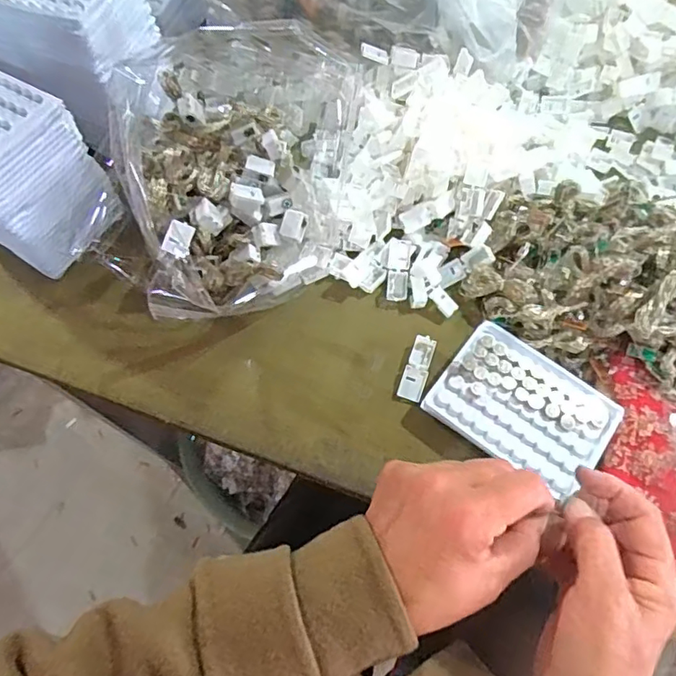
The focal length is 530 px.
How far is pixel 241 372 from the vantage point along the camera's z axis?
17.75 inches

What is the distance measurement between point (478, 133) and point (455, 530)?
1.215ft

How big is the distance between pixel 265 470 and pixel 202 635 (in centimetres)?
62.4

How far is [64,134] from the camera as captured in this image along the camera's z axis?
0.424 meters

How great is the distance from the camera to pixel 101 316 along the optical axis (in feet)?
1.555

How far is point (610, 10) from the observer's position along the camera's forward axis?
53.7cm

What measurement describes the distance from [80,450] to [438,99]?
38.43 inches

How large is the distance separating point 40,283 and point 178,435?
54.5 cm

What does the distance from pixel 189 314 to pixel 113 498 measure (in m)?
0.777

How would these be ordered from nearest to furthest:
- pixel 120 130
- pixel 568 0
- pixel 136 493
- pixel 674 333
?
pixel 674 333
pixel 120 130
pixel 568 0
pixel 136 493

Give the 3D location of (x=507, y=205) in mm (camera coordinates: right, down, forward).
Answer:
(155, -121, 473)

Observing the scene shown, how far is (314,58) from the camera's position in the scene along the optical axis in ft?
1.706

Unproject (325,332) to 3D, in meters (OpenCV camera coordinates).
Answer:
(-0.010, -0.005, 0.466)

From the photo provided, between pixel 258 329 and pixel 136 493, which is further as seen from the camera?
pixel 136 493

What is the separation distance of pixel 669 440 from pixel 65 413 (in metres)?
1.094

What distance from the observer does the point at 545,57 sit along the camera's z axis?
1.768ft

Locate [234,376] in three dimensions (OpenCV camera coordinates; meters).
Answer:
(-0.084, 0.032, 0.449)

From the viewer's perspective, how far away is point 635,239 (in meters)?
0.422

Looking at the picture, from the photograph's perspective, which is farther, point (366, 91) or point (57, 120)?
point (366, 91)

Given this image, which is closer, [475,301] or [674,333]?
[674,333]

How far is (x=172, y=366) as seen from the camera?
17.96 inches

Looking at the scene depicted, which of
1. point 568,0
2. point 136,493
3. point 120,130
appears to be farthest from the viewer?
point 136,493

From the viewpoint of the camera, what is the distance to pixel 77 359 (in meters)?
0.452
